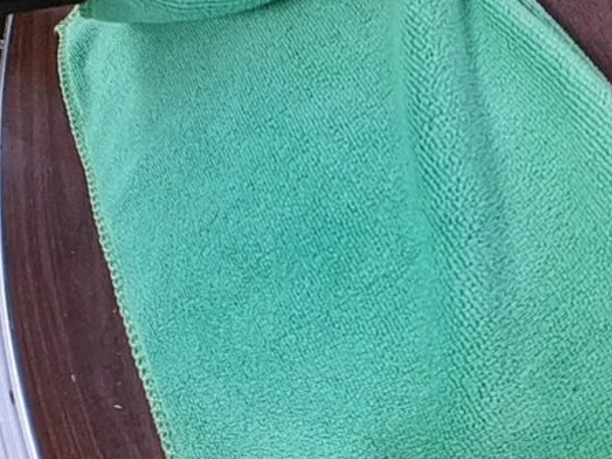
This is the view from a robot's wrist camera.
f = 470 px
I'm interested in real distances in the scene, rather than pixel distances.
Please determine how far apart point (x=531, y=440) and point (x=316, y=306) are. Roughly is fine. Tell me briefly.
I'd say 0.06 m.
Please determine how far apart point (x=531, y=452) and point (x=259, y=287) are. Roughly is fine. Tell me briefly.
I'd say 0.08 m.
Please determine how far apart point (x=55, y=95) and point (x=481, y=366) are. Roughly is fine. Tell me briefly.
I'd say 0.25 m.
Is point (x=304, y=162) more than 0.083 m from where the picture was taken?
Yep
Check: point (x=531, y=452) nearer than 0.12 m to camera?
Yep
